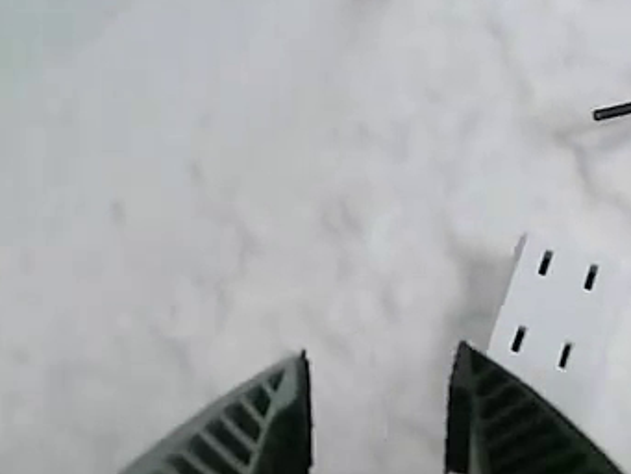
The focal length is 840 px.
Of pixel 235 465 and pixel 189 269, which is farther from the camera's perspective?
pixel 189 269

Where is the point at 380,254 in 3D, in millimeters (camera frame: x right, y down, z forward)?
(16, 4, 213)

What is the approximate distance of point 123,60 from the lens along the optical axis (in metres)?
0.247

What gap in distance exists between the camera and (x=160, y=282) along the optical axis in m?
0.223

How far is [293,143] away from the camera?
22.7cm

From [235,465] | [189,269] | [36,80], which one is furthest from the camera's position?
[36,80]

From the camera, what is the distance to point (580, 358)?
19.1 cm

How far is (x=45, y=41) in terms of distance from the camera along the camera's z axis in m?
0.254

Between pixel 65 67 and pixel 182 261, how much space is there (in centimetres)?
7.3

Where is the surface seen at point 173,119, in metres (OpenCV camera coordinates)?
(-0.040, -0.033, 0.237)

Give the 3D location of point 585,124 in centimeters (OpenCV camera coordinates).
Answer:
(6.9, -2.9, 21.3)

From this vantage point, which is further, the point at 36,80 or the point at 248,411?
the point at 36,80

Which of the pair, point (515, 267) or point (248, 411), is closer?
point (248, 411)

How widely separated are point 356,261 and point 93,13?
113 mm

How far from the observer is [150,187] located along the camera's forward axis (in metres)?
0.232

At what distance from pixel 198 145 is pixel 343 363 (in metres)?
0.073

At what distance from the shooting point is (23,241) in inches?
9.27

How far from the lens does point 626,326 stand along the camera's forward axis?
19.7 cm

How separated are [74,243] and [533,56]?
13.4cm

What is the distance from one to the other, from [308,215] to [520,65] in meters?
0.070

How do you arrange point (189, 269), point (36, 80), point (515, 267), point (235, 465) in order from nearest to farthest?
point (235, 465) < point (515, 267) < point (189, 269) < point (36, 80)

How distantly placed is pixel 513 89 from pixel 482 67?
0.035ft

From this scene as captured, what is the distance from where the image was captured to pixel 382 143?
22.2cm
